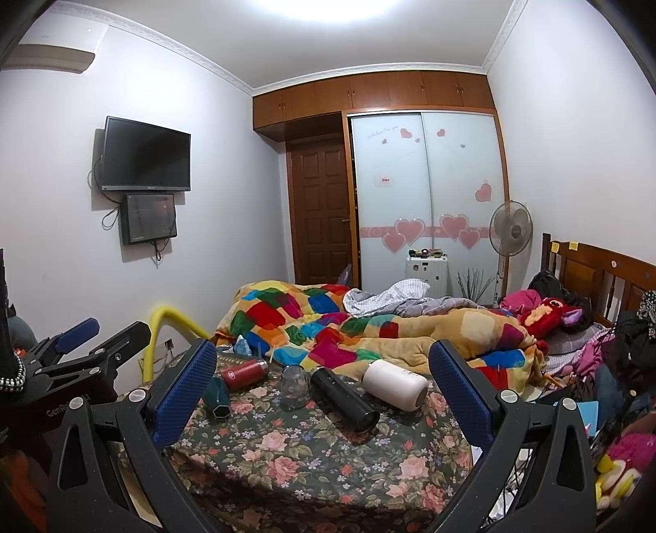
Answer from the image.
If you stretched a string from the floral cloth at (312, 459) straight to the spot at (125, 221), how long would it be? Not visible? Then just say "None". 142 cm
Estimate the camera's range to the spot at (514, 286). 179 cm
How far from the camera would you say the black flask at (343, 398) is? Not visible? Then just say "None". 46 cm
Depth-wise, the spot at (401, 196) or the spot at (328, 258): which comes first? The spot at (401, 196)
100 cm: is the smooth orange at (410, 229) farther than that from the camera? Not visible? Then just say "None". None
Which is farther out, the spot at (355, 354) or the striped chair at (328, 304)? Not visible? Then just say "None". None
